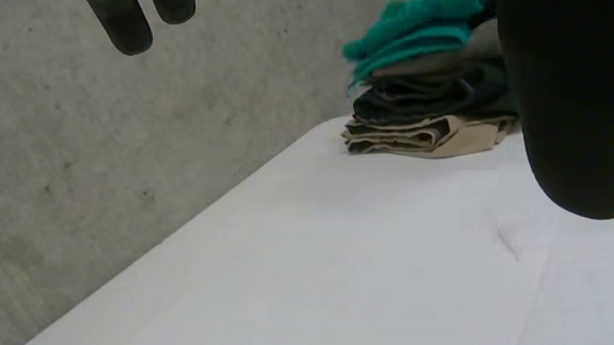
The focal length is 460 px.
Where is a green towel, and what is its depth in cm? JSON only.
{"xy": [431, 23], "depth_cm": 58.2}
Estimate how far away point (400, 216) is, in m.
0.488
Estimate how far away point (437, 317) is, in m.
0.335
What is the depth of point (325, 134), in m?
0.900
